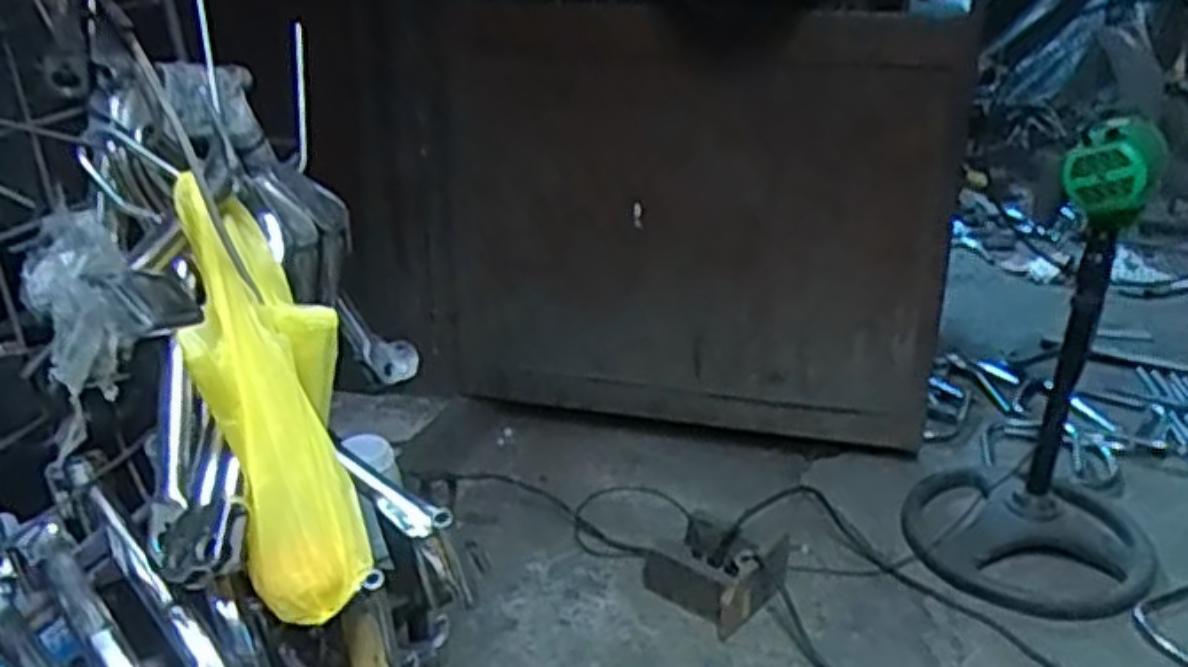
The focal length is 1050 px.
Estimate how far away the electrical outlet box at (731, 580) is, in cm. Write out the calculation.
Opposite edges: (660, 542), (759, 610)
Physical span: about 20.1 cm
Span in pixels = sqrt((759 - 660)^2 + (610 - 542)^2) = 120 px
Depth = focal length * physical span / span in pixels = 1050 * 20.1 / 120 = 175.9 cm
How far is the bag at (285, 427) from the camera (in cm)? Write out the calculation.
Opposite edges: (234, 195), (299, 626)
Physical span: about 27.1 cm
Span in pixels = sqrt((299 - 234)^2 + (626 - 195)^2) = 436 px
Depth = focal length * physical span / span in pixels = 1050 * 27.1 / 436 = 65.3 cm
